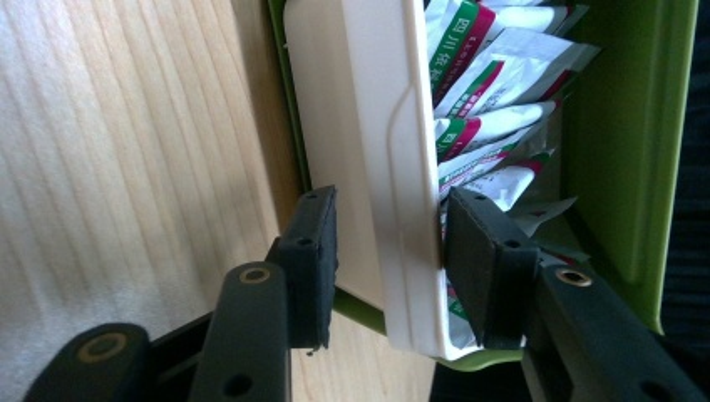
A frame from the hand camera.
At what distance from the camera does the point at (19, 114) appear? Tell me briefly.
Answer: The distance between the lens and the point at (19, 114) is 6.3 centimetres.
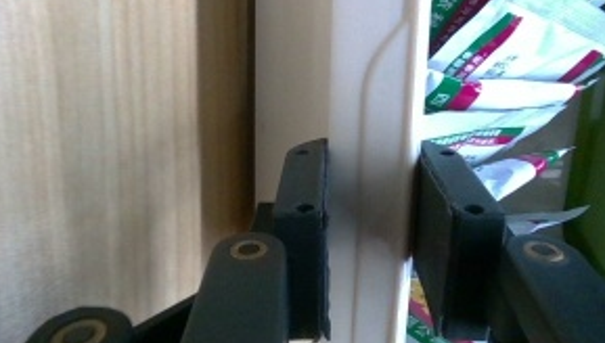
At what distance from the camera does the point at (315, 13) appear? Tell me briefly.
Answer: The distance between the lens and the point at (315, 13) is 10.2 centimetres.
